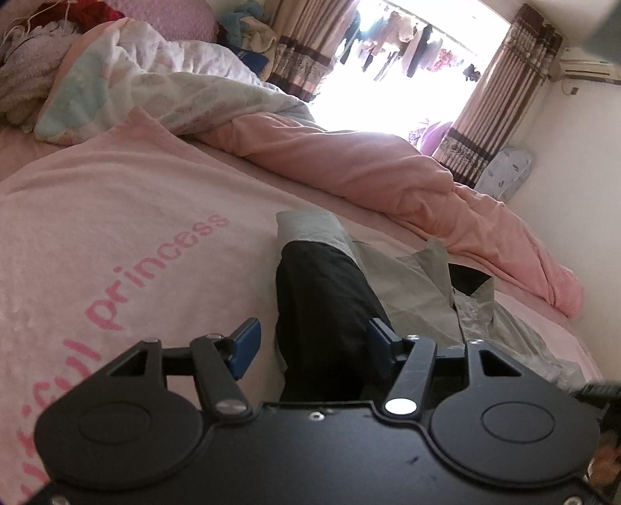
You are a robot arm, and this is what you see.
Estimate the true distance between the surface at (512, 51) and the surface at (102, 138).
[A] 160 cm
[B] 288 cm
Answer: [B] 288 cm
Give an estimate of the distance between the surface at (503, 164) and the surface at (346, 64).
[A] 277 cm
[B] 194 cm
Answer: [B] 194 cm
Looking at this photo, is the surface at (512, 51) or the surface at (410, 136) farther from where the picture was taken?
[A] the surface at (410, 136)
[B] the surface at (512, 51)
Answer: [A] the surface at (410, 136)
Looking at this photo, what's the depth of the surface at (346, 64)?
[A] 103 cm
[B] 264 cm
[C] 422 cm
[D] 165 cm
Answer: [B] 264 cm
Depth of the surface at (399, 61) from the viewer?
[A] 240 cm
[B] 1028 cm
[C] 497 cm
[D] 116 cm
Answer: [A] 240 cm
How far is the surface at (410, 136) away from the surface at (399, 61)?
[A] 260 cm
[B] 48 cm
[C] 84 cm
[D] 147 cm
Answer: [C] 84 cm
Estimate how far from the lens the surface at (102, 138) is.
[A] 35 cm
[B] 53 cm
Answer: [A] 35 cm
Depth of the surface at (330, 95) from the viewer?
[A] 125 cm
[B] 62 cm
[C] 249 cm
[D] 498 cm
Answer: [C] 249 cm
